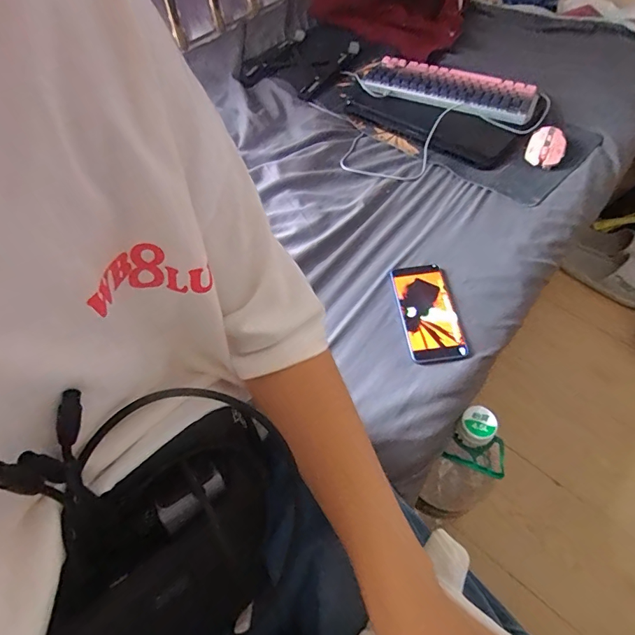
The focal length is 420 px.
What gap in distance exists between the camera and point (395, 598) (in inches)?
9.84

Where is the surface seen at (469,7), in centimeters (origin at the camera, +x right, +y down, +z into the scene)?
(40.7, -83.1, 112.7)

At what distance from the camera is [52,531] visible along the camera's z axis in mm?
242

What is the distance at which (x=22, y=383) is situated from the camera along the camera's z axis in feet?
0.650

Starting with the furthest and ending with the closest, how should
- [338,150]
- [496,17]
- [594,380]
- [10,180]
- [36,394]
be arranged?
1. [496,17]
2. [594,380]
3. [338,150]
4. [36,394]
5. [10,180]

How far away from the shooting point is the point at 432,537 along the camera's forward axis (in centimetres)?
31.8

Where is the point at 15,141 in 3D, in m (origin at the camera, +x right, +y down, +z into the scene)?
(-0.116, -0.068, 0.162)

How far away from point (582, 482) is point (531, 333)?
1.114ft

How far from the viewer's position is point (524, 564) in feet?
2.546

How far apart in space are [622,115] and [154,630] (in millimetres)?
1154

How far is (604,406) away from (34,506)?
40.01 inches

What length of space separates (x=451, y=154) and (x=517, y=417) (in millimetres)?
571

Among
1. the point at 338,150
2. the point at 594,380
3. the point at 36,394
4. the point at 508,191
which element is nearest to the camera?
the point at 36,394

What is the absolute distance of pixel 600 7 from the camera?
106.5cm

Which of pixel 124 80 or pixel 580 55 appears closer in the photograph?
pixel 124 80

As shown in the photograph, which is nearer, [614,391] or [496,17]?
[614,391]

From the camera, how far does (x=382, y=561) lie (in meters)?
0.261

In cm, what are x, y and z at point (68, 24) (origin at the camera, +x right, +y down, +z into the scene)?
(-9.7, -11.4, 16.4)

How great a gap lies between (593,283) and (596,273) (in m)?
0.028

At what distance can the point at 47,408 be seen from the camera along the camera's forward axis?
0.218m

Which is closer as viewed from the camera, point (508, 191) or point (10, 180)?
point (10, 180)

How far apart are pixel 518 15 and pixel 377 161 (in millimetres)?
668

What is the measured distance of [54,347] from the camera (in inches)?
8.06
